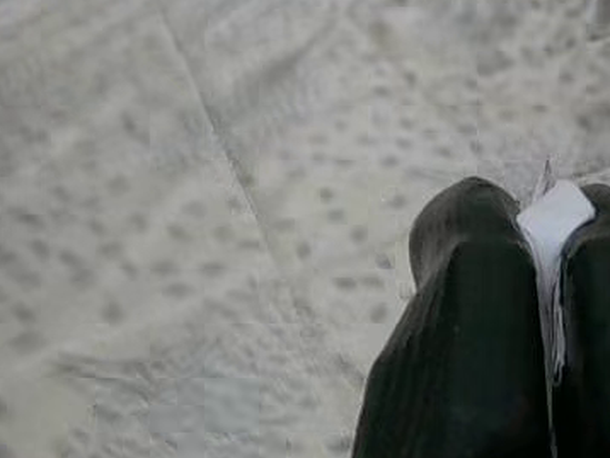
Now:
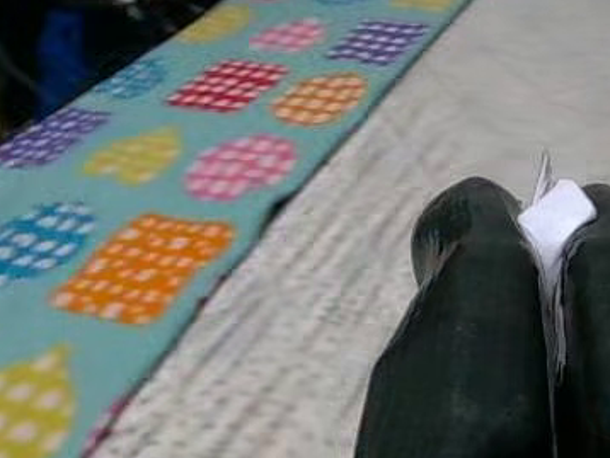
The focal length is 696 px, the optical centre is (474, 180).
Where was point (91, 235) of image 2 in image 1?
out of view
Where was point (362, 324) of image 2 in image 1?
out of view
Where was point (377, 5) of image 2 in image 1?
out of view
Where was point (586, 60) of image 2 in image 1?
out of view
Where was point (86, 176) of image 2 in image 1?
out of view
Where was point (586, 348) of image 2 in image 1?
on the gripper
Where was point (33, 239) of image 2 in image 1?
out of view
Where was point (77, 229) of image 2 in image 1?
out of view
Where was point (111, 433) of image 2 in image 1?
out of view
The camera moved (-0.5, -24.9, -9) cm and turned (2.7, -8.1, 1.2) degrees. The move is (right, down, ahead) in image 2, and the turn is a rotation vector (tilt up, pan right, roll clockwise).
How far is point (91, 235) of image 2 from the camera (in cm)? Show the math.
Match in image 1: out of view, so can't triangulate
Estimated depth ≈ 74.5 cm
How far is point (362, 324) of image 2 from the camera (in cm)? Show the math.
Match in image 1: out of view, so can't triangulate
Estimated depth ≈ 60.2 cm
